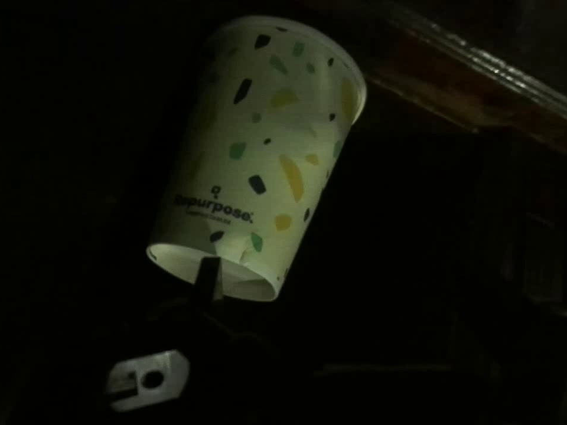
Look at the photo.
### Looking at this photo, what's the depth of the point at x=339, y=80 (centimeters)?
19.0 centimeters

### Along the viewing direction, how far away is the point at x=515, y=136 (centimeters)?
21.9 centimeters

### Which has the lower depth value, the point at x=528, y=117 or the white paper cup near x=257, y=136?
The white paper cup near x=257, y=136

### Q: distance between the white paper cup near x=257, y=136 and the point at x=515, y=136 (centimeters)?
13.2 centimeters

